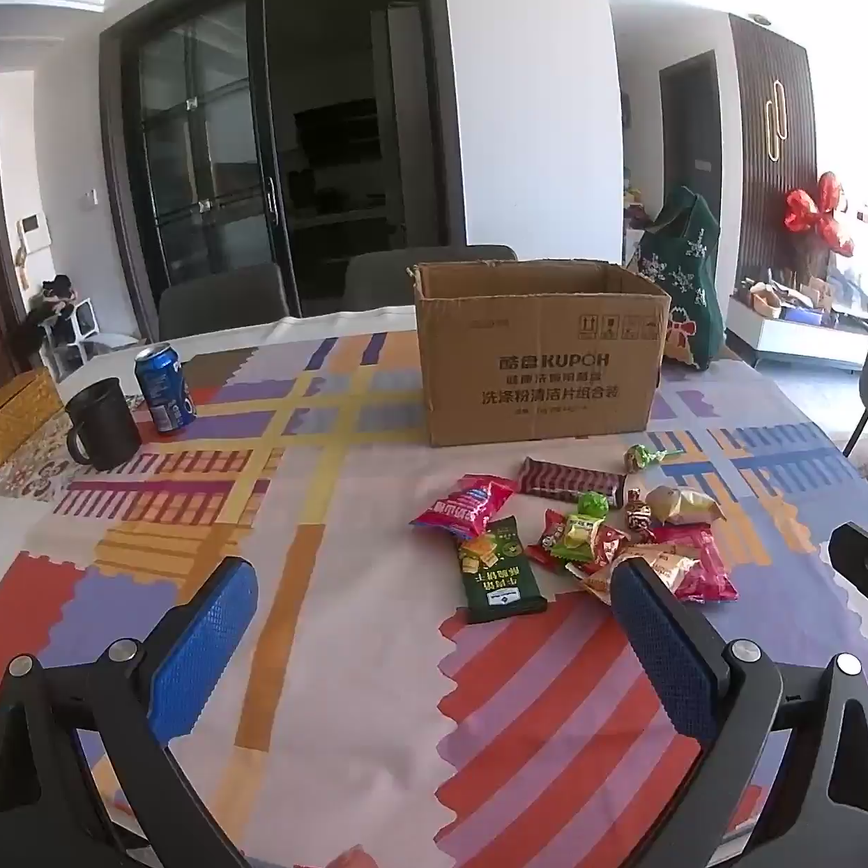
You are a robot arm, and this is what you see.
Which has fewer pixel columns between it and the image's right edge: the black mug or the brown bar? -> The brown bar
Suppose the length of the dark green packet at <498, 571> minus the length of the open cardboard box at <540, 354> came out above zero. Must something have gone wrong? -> Yes
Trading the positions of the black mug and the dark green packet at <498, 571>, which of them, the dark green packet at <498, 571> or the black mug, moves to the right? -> The black mug
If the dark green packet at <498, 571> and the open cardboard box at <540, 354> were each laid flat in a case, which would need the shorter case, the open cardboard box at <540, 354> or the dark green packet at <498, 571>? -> The dark green packet
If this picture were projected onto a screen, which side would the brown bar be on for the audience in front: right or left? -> Right
